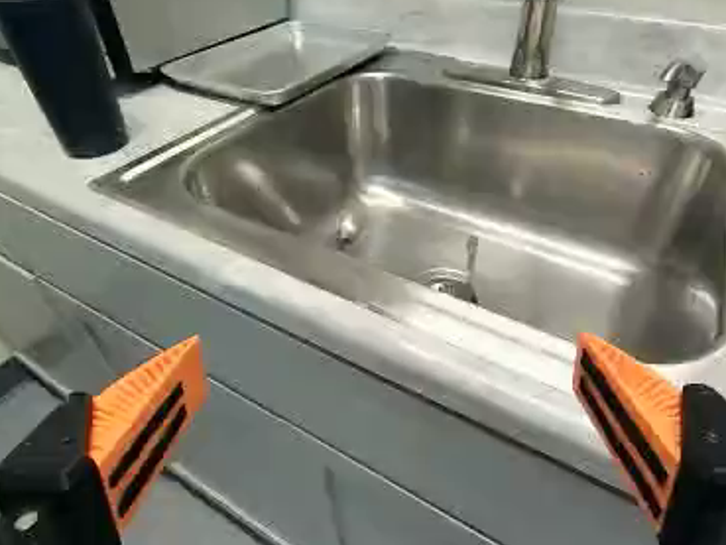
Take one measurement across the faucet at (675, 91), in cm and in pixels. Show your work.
Real span ≈ 7.0 cm
Opposite edges: (669, 117), (684, 60)
Span in the image = √((684 − 669)² + (117 − 60)²) = 59 px
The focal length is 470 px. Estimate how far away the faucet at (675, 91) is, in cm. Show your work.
Distance from the camera = focal length × real span / span in the image = 470 × 7.0 / 59 = 55.8 cm
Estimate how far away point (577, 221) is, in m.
0.67
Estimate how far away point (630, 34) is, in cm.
64.9
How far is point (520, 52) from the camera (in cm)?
64.3
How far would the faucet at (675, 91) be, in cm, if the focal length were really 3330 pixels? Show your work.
Distance from the camera = focal length × real span / span in the image = 3330 × 7.0 / 59 = 395.1 cm
